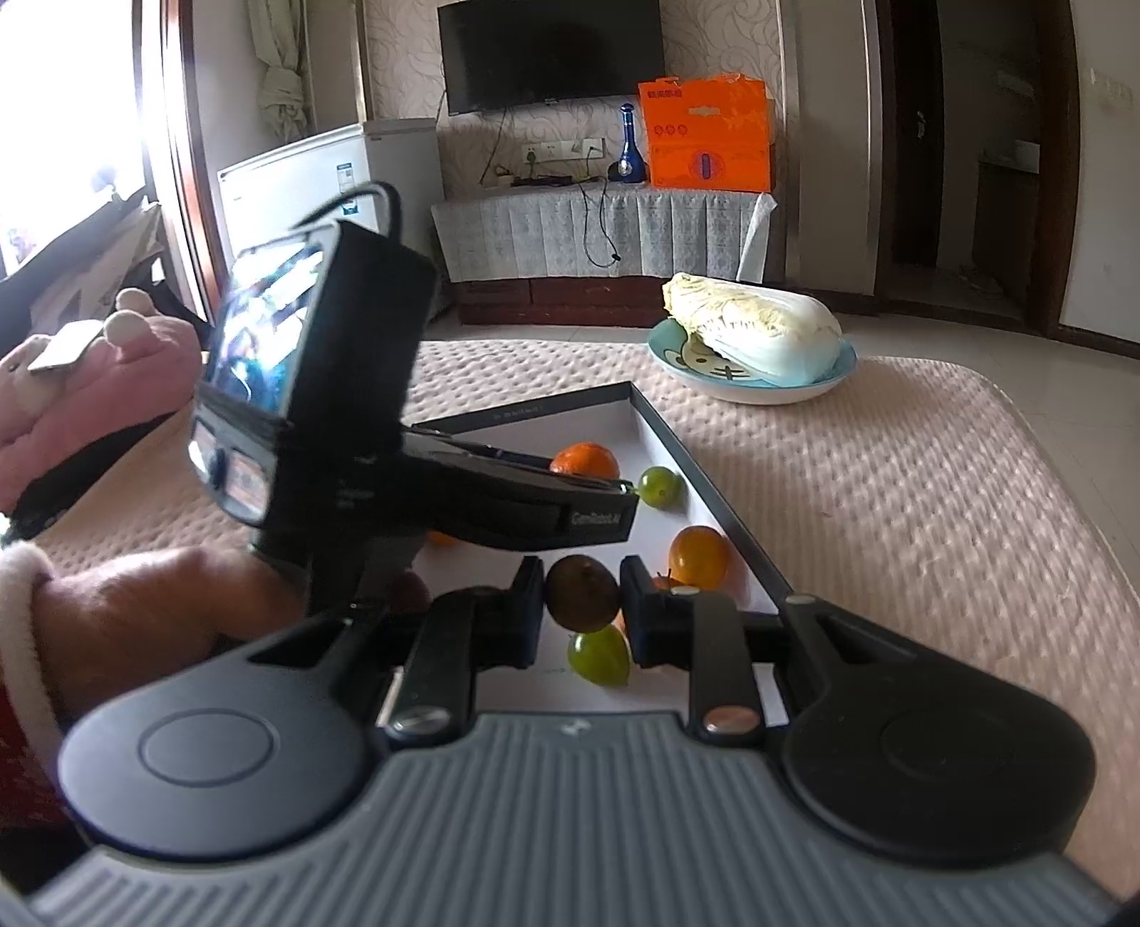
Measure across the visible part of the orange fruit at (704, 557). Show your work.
True size ≈ 3.2 cm
Edge pixels: (669, 550), (728, 563)
Size in pixels = √((728 − 669)² + (563 − 550)²) = 60 px
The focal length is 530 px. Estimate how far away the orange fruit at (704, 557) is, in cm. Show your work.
Depth = focal length × true size / size in pixels = 530 × 3.2 / 60 = 28.3 cm
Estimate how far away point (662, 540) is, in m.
0.315
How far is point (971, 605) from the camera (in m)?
0.233
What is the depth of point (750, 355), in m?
0.447
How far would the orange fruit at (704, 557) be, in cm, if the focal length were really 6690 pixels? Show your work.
Depth = focal length × true size / size in pixels = 6690 × 3.2 / 60 = 356.8 cm
